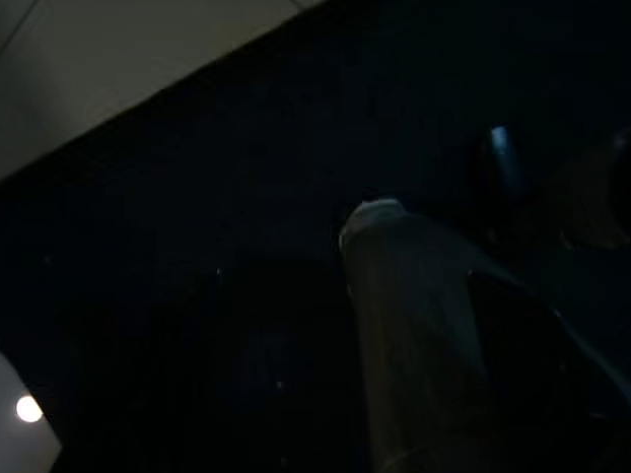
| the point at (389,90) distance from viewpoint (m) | 0.565 |
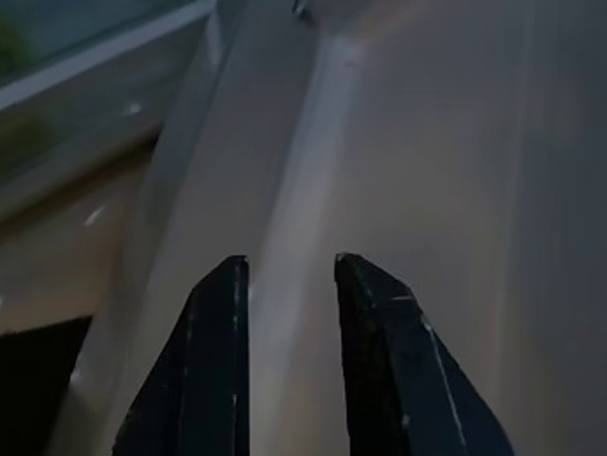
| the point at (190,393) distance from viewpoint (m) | 0.077 |
